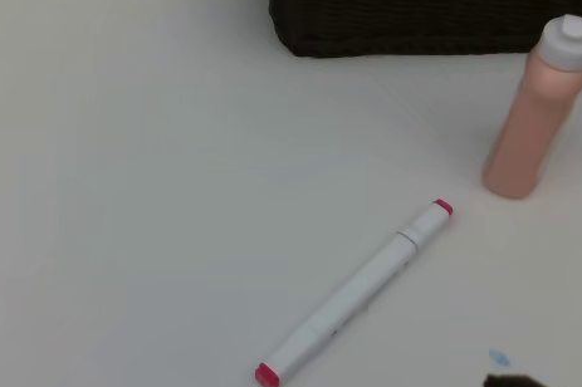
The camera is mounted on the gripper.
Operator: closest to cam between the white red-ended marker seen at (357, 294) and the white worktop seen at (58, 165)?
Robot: The white red-ended marker
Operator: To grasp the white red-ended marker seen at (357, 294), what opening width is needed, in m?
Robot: 0.016 metres
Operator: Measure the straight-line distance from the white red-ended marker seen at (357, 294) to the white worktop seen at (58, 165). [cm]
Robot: 19.7 centimetres
